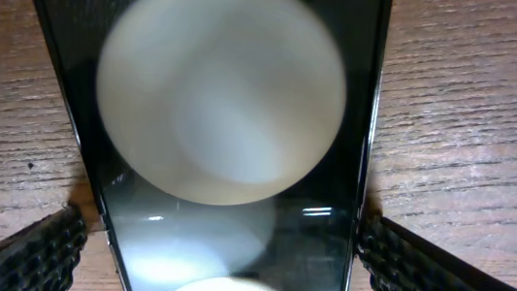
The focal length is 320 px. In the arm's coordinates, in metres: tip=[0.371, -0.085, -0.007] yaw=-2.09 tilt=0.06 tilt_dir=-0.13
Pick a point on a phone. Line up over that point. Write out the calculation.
Phone: at (276, 242)
Where the gripper would land: (225, 231)
Offset right in the image ≈ 0.016 m
Offset up in the image ≈ -0.004 m
Image right, in the arm's axes = (cos(yaw), sin(yaw)) = (cos(-2.09), sin(-2.09)) = (-0.496, -0.868)
Image up, in the arm's axes = (-sin(yaw), cos(yaw)) = (0.868, -0.496)
Move = offset right * image right + offset up * image up = 0.016 * (-0.496, -0.868) + (-0.004) * (0.868, -0.496) = (-0.011, -0.012) m
New position = tip + move = (0.371, -0.085) + (-0.011, -0.012) = (0.360, -0.097) m
Length of the move = sqrt((-0.011)^2 + (-0.012)^2) = 0.016 m
Lined up before the move (within 0.02 m)? 0.016 < 0.02, so yes
